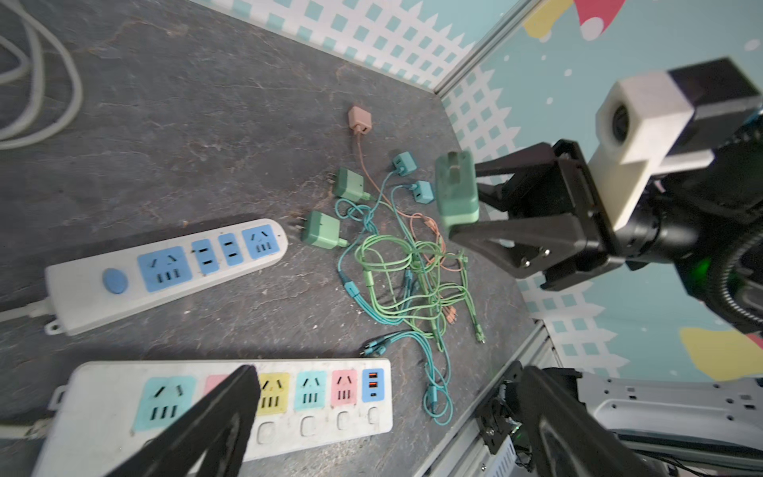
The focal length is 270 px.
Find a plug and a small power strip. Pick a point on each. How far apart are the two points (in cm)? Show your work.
Plug: at (322, 227), depth ≈ 37.6 cm
Small power strip: at (104, 287), depth ≈ 22.1 cm
Difference across the image ≈ 15.1 cm
Depth difference = 37.6 - 22.1 = 15.5 cm
Total distance = √(difference across the image² + depth difference²) = √(15.1² + 15.5²) = 21.6 cm
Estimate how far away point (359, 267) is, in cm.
42.8
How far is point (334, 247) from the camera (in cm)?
40.8
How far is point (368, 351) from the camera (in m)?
0.375
